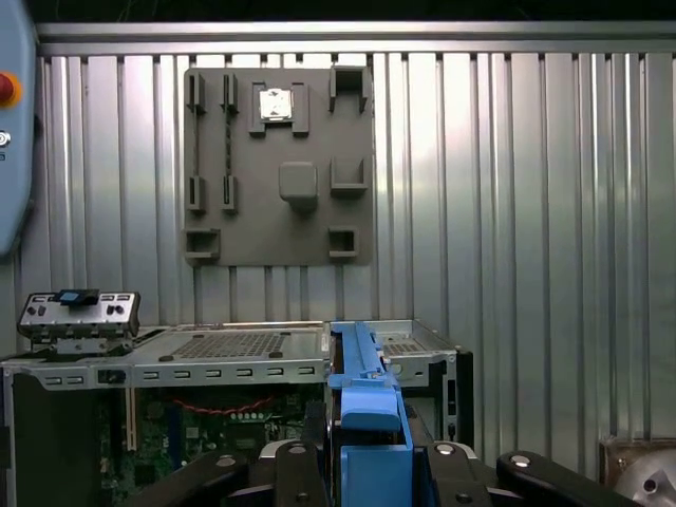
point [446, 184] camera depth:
47.0 cm
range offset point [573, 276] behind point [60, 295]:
14.8 cm
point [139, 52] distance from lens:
45.8 cm
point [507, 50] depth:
47.2 cm
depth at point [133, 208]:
46.0 cm
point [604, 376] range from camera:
47.8 cm
